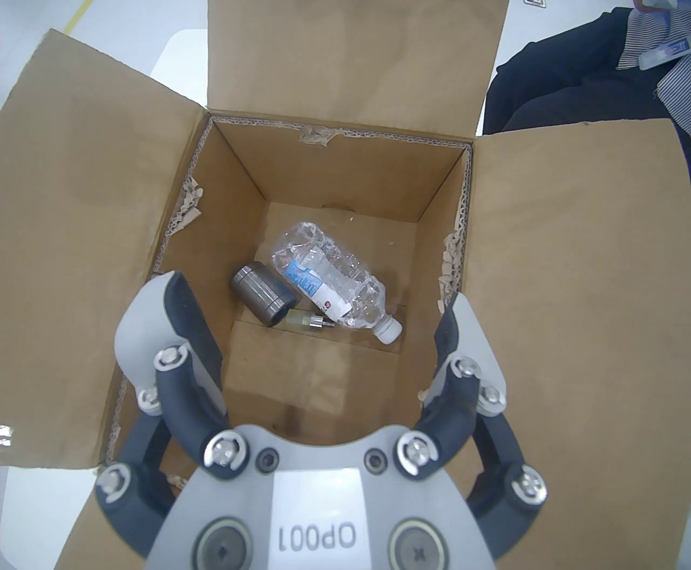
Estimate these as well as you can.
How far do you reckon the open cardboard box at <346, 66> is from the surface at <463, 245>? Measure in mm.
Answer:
The open cardboard box at <346, 66> and the surface at <463, 245> sit about 164 millimeters from each other.
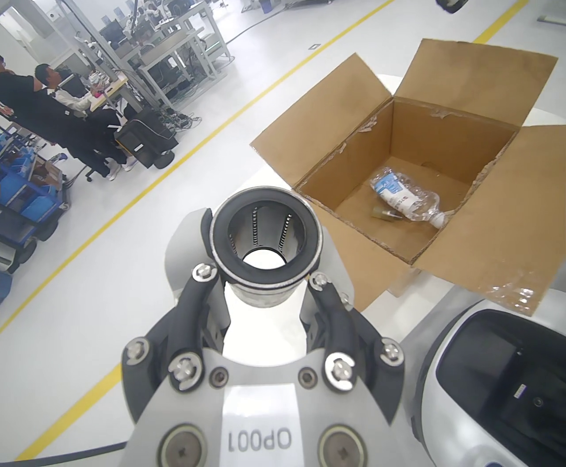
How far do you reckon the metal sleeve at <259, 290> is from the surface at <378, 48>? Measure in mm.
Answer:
The metal sleeve at <259, 290> and the surface at <378, 48> sit about 2984 millimeters from each other.
